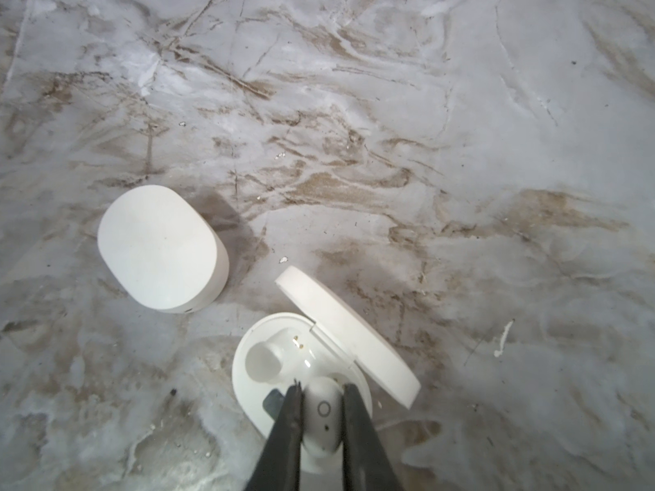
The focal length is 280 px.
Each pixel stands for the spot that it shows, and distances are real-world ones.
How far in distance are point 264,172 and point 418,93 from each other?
0.11 metres

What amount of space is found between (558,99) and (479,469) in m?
0.20

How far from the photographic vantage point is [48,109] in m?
0.17

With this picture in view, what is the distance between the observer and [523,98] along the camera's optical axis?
176 mm

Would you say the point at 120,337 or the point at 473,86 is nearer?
the point at 120,337

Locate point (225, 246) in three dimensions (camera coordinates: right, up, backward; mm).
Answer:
(-54, 0, -143)

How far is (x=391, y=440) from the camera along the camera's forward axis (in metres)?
0.12

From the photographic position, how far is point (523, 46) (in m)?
0.19

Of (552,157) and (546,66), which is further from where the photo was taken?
(546,66)

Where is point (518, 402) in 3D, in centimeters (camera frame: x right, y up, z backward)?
(8.4, -6.4, -12.4)

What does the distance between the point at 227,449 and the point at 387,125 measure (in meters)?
0.18

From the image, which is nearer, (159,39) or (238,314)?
(238,314)

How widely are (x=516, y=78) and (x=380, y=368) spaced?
20.0 centimetres

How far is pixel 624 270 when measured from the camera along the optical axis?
143 millimetres

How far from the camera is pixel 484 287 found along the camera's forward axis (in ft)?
0.46

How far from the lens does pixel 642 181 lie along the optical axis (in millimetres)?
159

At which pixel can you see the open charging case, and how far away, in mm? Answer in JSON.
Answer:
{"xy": [246, 383], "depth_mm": 108}

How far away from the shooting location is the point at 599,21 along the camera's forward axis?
0.20 metres
